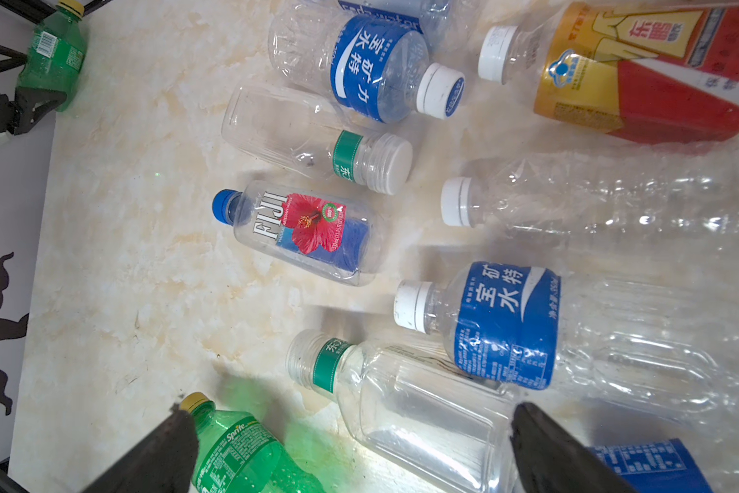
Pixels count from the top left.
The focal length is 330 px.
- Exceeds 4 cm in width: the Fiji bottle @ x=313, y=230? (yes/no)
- Yes
